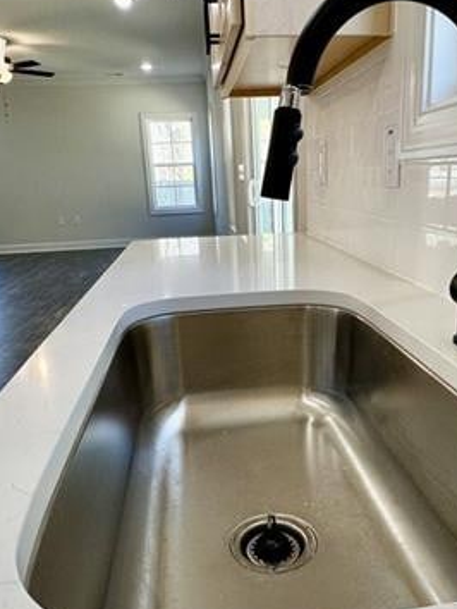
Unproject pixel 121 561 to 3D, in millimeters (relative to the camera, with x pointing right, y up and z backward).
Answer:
(-121, -296, -597)

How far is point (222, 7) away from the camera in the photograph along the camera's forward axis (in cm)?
136

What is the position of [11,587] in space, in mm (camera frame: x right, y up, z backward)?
(-127, -168, -311)

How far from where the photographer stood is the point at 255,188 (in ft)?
15.9

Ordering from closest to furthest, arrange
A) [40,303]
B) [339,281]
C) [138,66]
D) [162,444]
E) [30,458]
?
[30,458], [162,444], [339,281], [40,303], [138,66]

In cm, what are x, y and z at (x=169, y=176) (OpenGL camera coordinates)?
(-87, 193, -823)

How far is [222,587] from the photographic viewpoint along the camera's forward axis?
0.58 metres

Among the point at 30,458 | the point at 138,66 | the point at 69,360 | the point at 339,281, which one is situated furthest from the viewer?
the point at 138,66

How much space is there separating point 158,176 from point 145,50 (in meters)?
2.17

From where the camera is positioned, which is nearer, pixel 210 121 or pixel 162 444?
pixel 162 444

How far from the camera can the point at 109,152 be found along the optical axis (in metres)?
8.08

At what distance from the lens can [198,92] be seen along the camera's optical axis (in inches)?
310

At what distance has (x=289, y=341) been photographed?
1.03m

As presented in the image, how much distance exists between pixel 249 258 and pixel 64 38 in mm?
5484

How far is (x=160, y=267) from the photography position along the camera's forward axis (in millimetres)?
1325

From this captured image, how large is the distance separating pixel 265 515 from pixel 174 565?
5.5 inches

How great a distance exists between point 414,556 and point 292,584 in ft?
0.51

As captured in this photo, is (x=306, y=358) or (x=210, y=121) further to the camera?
(x=210, y=121)

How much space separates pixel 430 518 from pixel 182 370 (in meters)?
0.52

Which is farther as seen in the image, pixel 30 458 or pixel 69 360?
pixel 69 360

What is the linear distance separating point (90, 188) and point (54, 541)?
822 centimetres

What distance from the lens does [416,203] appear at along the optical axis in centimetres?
100

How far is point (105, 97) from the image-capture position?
7944 mm
